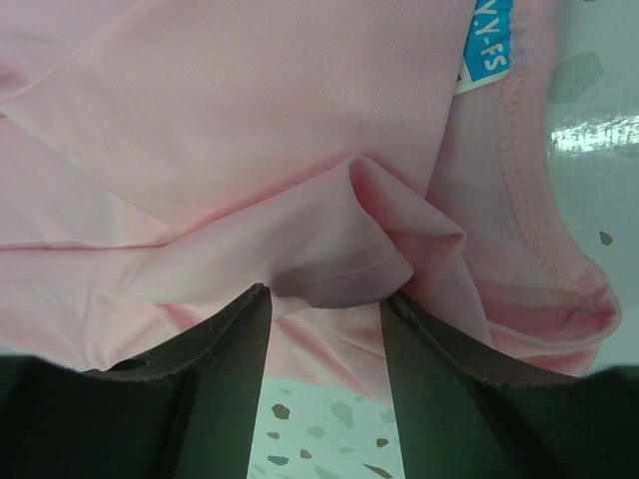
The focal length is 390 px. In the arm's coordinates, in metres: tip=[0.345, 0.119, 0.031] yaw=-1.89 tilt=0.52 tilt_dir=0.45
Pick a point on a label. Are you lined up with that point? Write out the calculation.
Label: at (486, 50)
Going straight down, the gripper lands at: (325, 290)
Error right in the picture ≈ 0.043 m
Error up in the picture ≈ 0.084 m
Picture right, in the arm's axes = (cos(yaw), sin(yaw)) = (cos(-1.89), sin(-1.89)) = (-0.314, -0.949)
Picture up, in the arm's axes = (-sin(yaw), cos(yaw)) = (0.949, -0.314)
Move = error right × picture right + error up × picture up = 0.043 × (-0.314, -0.949) + 0.084 × (0.949, -0.314) = (0.066, -0.067) m
Goal = tip + move = (0.345, 0.119) + (0.066, -0.067) = (0.411, 0.052) m
Length of the move = √(0.066² + (-0.067)²) = 0.094 m
Lined up (within 0.02 m)? 0.094 ≥ 0.02, so no
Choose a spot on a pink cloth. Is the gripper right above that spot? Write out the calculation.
Pink cloth: at (201, 150)
Going straight down, the gripper lands at: (325, 290)
Error right in the picture ≈ -0.052 m
Error up in the picture ≈ 0.048 m
Picture right, in the arm's axes = (cos(yaw), sin(yaw)) = (cos(-1.89), sin(-1.89)) = (-0.314, -0.949)
Picture up, in the arm's axes = (-sin(yaw), cos(yaw)) = (0.949, -0.314)
Move = error right × picture right + error up × picture up = -0.052 × (-0.314, -0.949) + 0.048 × (0.949, -0.314) = (0.062, 0.034) m
Goal = tip + move = (0.345, 0.119) + (0.062, 0.034) = (0.407, 0.153) m
Length of the move = √(0.062² + 0.034²) = 0.071 m
Lined up (within 0.02 m)? 0.071 ≥ 0.02, so no
